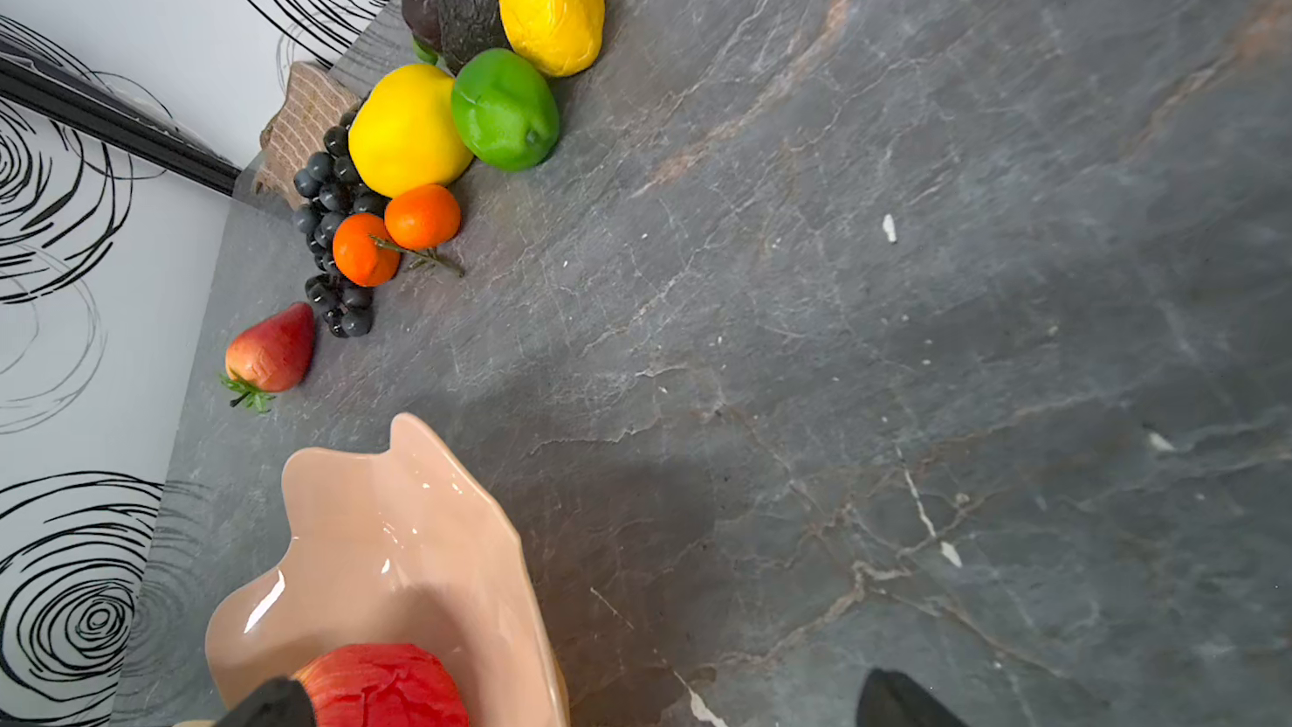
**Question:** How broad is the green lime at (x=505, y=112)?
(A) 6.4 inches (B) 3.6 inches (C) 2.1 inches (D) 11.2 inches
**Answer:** C

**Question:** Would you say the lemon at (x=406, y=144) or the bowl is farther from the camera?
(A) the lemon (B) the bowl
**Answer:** A

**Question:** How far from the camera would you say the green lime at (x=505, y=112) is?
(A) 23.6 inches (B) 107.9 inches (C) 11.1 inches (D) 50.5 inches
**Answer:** C

